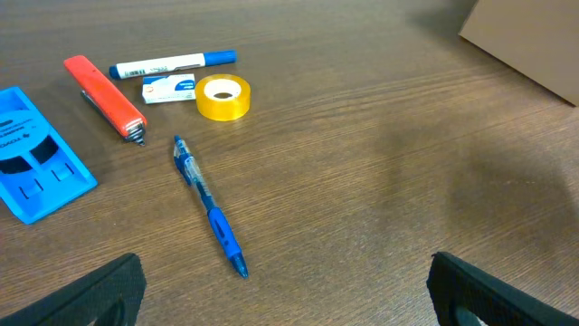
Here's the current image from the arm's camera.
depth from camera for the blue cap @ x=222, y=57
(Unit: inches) 13.7 in
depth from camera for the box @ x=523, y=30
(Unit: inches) 15.5 in
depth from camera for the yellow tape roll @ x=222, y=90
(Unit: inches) 12.1 in
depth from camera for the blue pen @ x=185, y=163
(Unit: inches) 9.9 in
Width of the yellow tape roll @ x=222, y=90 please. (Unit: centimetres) 5.3 cm
